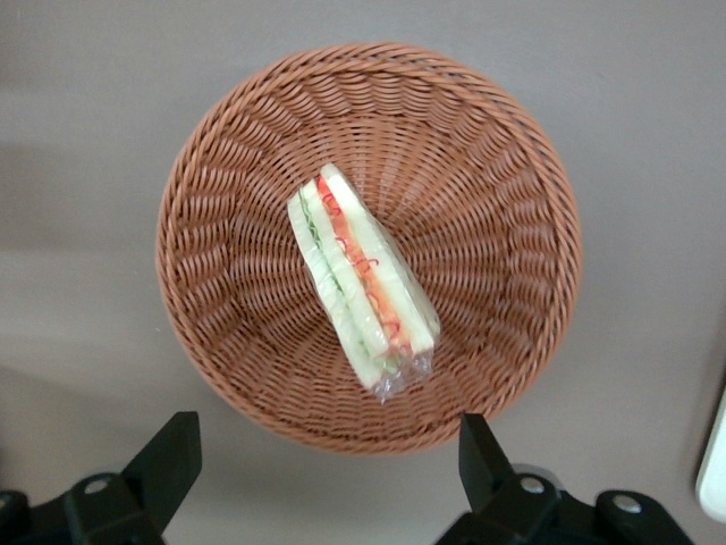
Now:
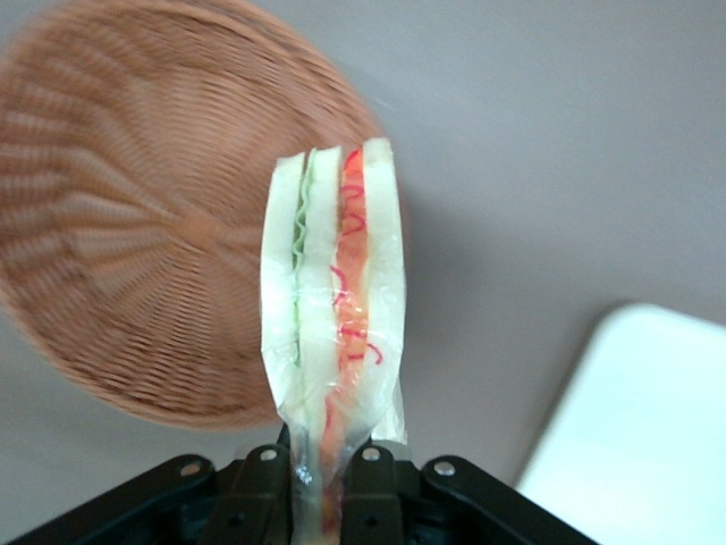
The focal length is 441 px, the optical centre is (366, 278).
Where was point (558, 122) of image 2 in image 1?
[691, 84]
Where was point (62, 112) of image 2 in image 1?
[230, 187]
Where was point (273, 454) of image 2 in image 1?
on the gripper
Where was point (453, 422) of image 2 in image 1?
[630, 396]
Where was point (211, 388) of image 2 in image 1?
[402, 412]
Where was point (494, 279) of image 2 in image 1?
[649, 249]
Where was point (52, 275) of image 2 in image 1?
[236, 338]
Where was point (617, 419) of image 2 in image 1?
out of view
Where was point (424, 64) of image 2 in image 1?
[551, 63]
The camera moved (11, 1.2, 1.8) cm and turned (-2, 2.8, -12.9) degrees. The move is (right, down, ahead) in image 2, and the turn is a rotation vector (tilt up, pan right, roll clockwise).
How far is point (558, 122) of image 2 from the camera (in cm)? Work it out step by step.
In image 1: (691, 84)
Lens distortion: small
Without the rotation = (691, 84) rotated by (2, -2.8, 12.9) degrees = (698, 147)
Disparity in x = 698 - 558 = 140 px
Pixels from centre = 698 - 366 = 332 px
Depth = (focal length * move right - pixels from centre * move ahead) / disparity = (441 * 11 - 332 * 1.8) / 140 = (4851 - 597.6) / 140 = 4253.4 / 140 = 30.4 cm
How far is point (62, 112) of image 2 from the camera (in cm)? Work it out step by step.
In image 1: (230, 187)
Lens distortion: small
Without the rotation = (230, 187) rotated by (2, -2.8, 12.9) degrees = (231, 138)
Disparity in x = 231 - 62 = 169 px
Pixels from centre = 231 - 366 = -135 px
Depth = (focal length * move right - pixels from centre * move ahead) / disparity = (441 * 11 - (-135) * 1.8) / 169 = (4851 - (-243)) / 169 = 5094 / 169 = 30.1 cm
